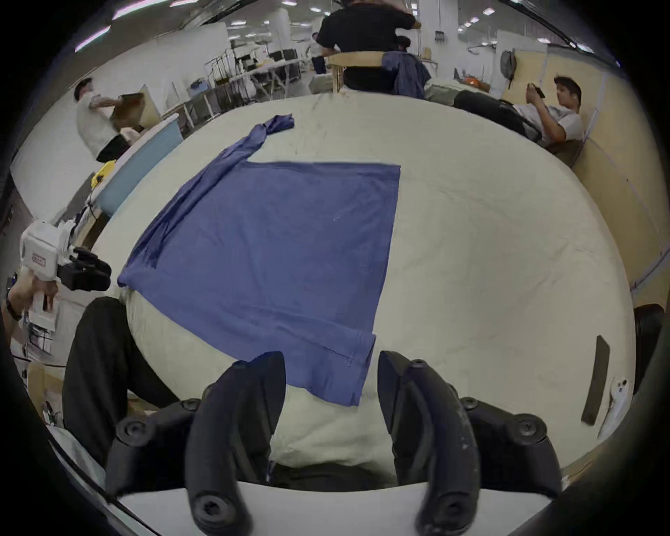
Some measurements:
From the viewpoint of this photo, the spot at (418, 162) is thirty-three centimetres away.
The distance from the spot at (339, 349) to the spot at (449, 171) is thirty-seven centimetres.
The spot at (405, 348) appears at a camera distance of eighteen centimetres.
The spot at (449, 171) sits thirty-one centimetres from the camera.
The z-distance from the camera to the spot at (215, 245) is twenty-seven centimetres.
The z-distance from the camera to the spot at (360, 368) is eighteen centimetres.
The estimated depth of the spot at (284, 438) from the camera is fifteen centimetres.
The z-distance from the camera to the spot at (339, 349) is nineteen centimetres.
